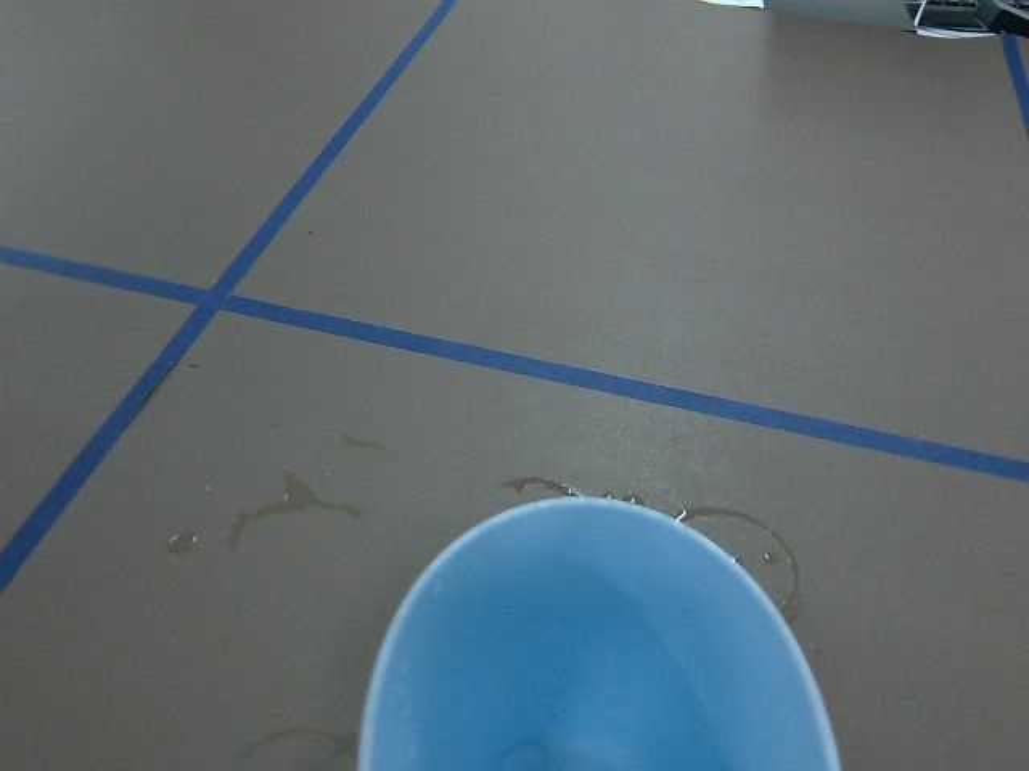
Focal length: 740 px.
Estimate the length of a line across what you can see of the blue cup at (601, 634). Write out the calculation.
Actual size ≈ 8.8 cm
Endpoints: (388, 634), (790, 634)
Size in pixels = 790 − 388 = 402 px
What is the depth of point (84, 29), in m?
0.486
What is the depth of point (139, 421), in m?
0.287
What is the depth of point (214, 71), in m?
0.458
